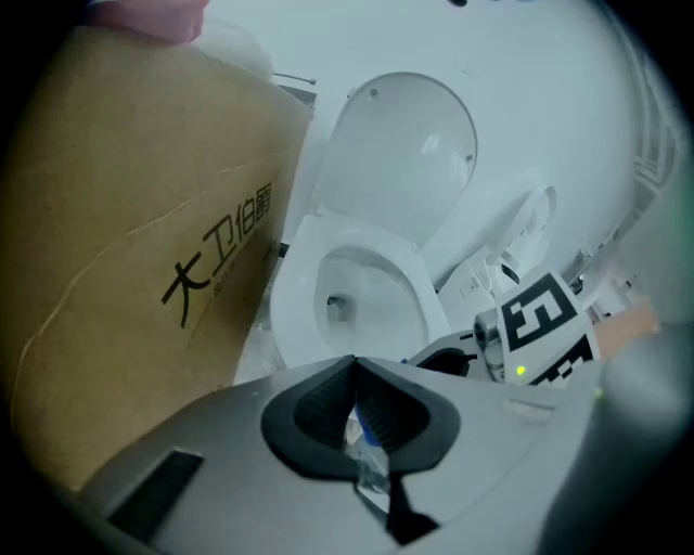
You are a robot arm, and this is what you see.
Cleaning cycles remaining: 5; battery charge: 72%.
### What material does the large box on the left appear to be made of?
The large box appears to be made of cardboard.

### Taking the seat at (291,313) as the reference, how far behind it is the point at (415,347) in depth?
4.6 inches.

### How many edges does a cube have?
A cube has twelve edges.

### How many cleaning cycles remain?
There are 5 cleaning cycles remaining.

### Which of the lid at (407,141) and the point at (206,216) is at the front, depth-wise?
The point at (206,216).

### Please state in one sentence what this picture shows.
The picture shows a wide-angle view over a gripper towards a white toilet with its lid raised, beside a large brown box.

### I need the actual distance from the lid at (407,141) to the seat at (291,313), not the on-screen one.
16.5 inches.

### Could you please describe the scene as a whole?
The scene appears to be a bathroom, with a white toilet standing open against a pale wall. A large brown box with dark Chinese characters stands on the left, and a gripper with black fingers occupies the foreground. On the right, part of another device bearing black-and-white square markers is visible.

